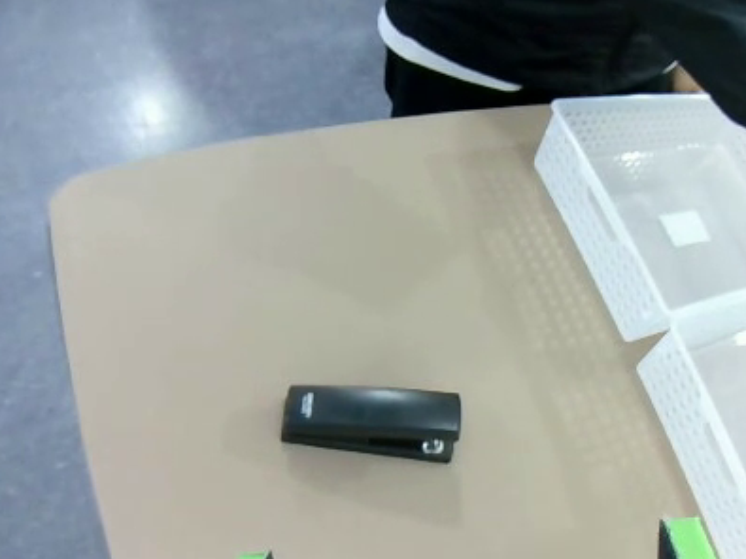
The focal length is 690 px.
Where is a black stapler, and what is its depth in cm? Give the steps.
Position in the image: (371, 422)
Endpoints: (284, 412), (459, 429)
Apparent size = √((459 − 284)² + (429 − 412)²) = 176 px
Actual size ≈ 11.2 cm
Distance from the camera = focal length × actual size / apparent size = 690 × 11.2 / 176 = 43.9 cm
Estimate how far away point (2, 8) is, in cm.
167.8
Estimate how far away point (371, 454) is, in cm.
46.7
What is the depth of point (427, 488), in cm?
47.1
